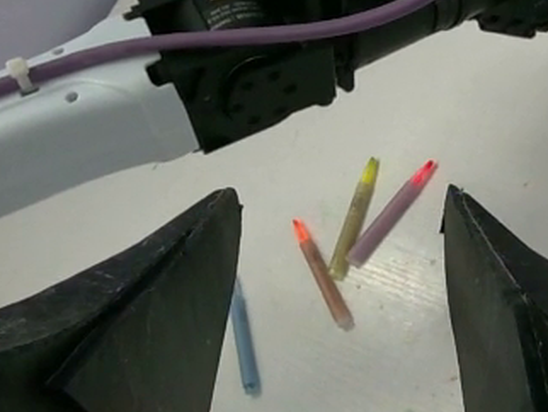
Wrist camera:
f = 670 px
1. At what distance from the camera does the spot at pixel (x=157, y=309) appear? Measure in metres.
~0.10 metres
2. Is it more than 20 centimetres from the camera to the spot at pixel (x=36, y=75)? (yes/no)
yes
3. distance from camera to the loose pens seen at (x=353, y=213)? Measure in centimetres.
~56 centimetres
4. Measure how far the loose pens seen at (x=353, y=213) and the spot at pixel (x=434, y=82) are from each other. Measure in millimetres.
~136 millimetres
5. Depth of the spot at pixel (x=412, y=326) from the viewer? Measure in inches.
~20 inches
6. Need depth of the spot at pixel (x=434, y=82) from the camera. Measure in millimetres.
~567 millimetres
